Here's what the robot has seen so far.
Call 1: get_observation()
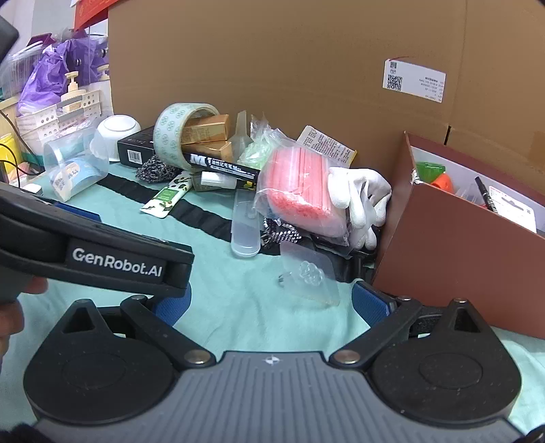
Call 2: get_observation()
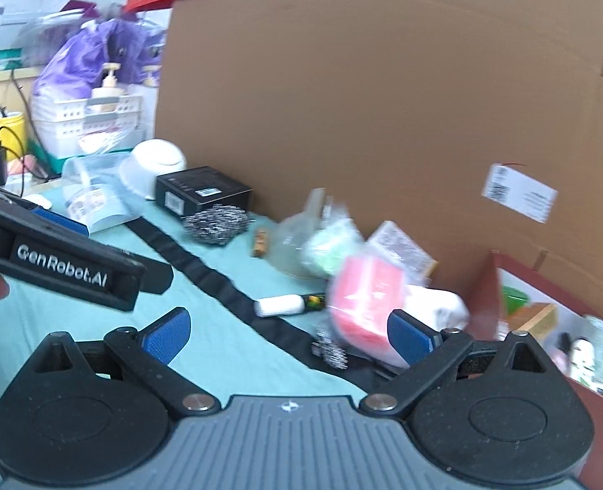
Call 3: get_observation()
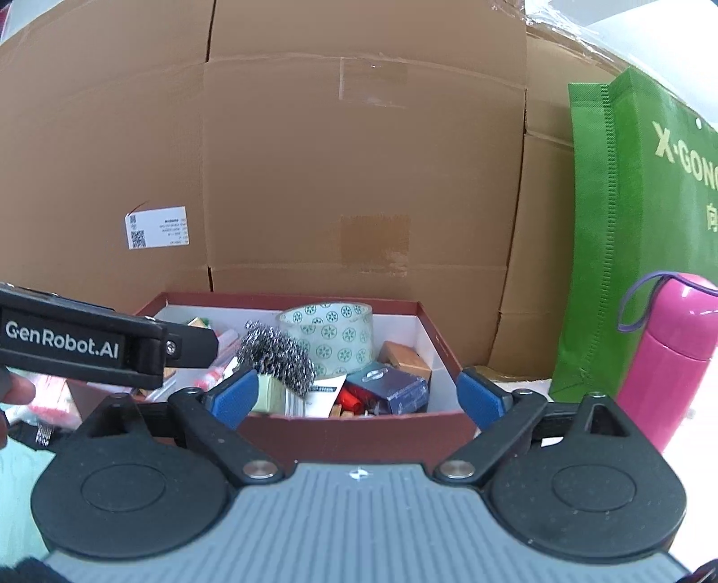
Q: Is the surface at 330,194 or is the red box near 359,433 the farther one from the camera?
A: Looks like the surface at 330,194.
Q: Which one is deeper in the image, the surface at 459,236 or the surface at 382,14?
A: The surface at 459,236.
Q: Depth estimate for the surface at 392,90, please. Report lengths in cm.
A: About 27.7 cm from the camera.
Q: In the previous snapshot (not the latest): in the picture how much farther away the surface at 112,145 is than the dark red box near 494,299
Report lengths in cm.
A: Roughly 25.3 cm.
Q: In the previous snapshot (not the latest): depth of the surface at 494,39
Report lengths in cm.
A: Depth: 22.2 cm.
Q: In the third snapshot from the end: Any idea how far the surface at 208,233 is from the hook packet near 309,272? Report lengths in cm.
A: Just about 10.9 cm.
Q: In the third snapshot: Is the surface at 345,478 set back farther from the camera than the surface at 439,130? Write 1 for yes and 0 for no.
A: 0
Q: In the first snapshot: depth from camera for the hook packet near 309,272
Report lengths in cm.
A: The hook packet near 309,272 sits about 20.8 cm away.
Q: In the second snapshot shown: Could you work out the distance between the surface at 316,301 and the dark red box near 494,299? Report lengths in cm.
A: My estimate is 16.8 cm.
